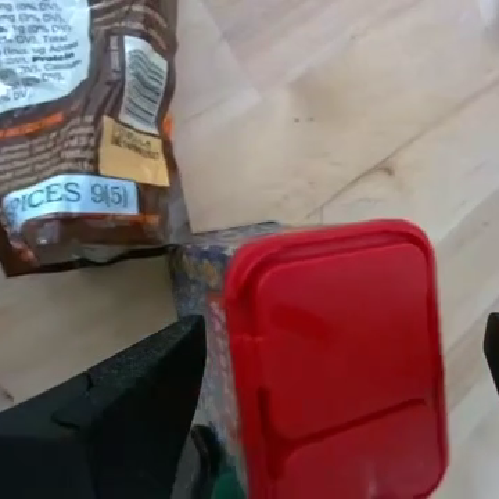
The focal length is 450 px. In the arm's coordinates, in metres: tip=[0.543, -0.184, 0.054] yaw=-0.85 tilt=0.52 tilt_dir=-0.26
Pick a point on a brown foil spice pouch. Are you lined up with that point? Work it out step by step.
Brown foil spice pouch: pixel (50, 75)
Going straight down, the gripper lands at: (347, 332)
Offset right in the picture ≈ -0.065 m
Offset up in the picture ≈ 0.067 m
Picture right, in the arm's axes = (cos(yaw), sin(yaw)) = (cos(-0.85), sin(-0.85)) = (0.660, -0.751)
Picture up, in the arm's axes = (-sin(yaw), cos(yaw)) = (0.751, 0.660)
Move = offset right × picture right + offset up × picture up = -0.065 × (0.660, -0.751) + 0.067 × (0.751, 0.660) = (0.007, 0.093) m
Goal = tip + move = (0.543, -0.184) + (0.007, 0.093) = (0.550, -0.091) m
Length of the move = √(0.007² + 0.093²) = 0.093 m
Lined up (within 0.02 m)? 0.093 ≥ 0.02, so no
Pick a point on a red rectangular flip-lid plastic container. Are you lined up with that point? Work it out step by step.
Red rectangular flip-lid plastic container: pixel (331, 293)
Going straight down, the gripper lands at: (347, 332)
Offset right in the picture ≈ -0.017 m
Offset up in the picture ≈ 0.014 m
Picture right, in the arm's axes = (cos(yaw), sin(yaw)) = (cos(-0.85), sin(-0.85)) = (0.660, -0.751)
Picture up, in the arm's axes = (-sin(yaw), cos(yaw)) = (0.751, 0.660)
Move = offset right × picture right + offset up × picture up = -0.017 × (0.660, -0.751) + 0.014 × (0.751, 0.660) = (-0.001, 0.022) m
Goal = tip + move = (0.543, -0.184) + (-0.001, 0.022) = (0.542, -0.162) m
Length of the move = √((-0.001)² + 0.022²) = 0.022 m
Lined up (within 0.02 m)? 0.022 ≥ 0.02, so no
